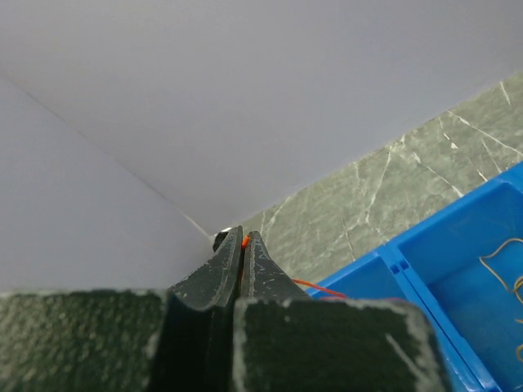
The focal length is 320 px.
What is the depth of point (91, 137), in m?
0.616
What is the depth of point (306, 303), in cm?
3.4
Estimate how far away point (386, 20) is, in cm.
49.3
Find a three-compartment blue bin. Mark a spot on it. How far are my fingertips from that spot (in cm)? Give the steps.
Where the fingertips would meet: at (247, 236), depth: about 14.9 cm
Three-compartment blue bin: at (429, 265), depth: about 39.7 cm
Forward = object depth - fingertip depth = 39.7 - 14.9 = 24.8 cm
Right of the fingertips: about 21.7 cm
Down from the fingertips: about 6.7 cm
Distance = sqrt(forward^2 + right^2 + down^2) = sqrt(24.8^2 + 21.7^2 + 6.7^2) = 33.6 cm
